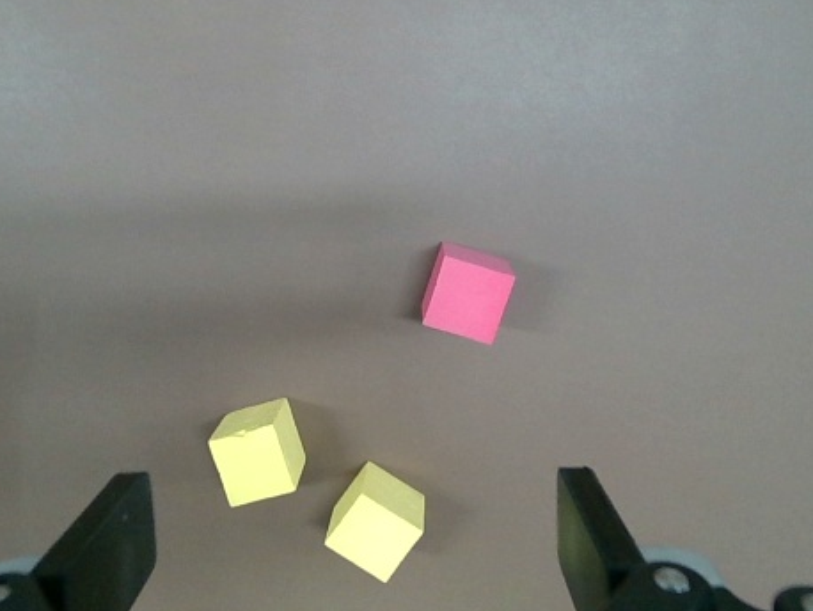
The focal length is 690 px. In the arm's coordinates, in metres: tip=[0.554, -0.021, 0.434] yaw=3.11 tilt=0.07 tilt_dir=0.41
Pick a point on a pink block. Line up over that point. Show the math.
Pink block: pixel (471, 281)
Going straight down, the gripper lands at: (415, 225)
Gap right in the picture ≈ 0.045 m
Gap up in the picture ≈ -0.037 m
Picture right, in the arm's axes = (cos(yaw), sin(yaw)) = (cos(3.11), sin(3.11)) = (-1.000, 0.032)
Picture up, in the arm's axes = (-sin(yaw), cos(yaw)) = (-0.032, -1.000)
Move = gap right · picture right + gap up · picture up = 0.045 · (-1.000, 0.032) + (-0.037) · (-0.032, -1.000) = (-0.044, 0.038) m
Goal = tip + move = (0.554, -0.021) + (-0.044, 0.038) = (0.510, 0.017) m
Length of the move = √((-0.044)² + 0.038²) = 0.058 m
Lined up already (within 0.02 m)? 0.058 ≥ 0.02, so no
